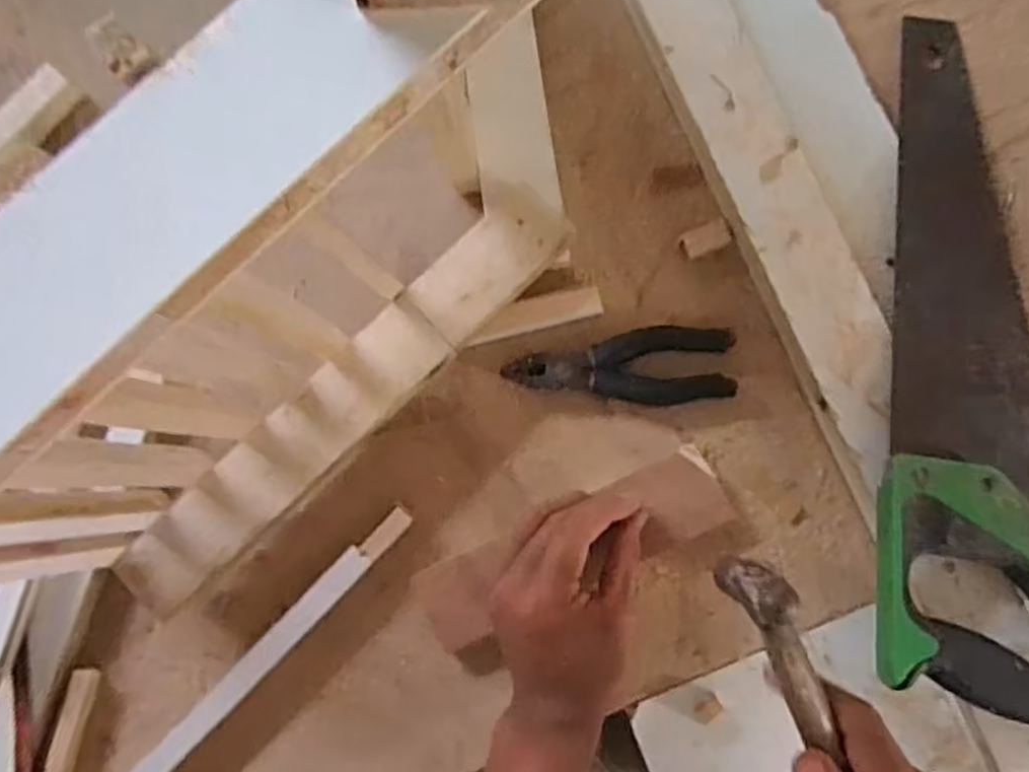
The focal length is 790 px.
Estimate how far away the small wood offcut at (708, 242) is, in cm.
52.2
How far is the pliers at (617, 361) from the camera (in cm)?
51.5
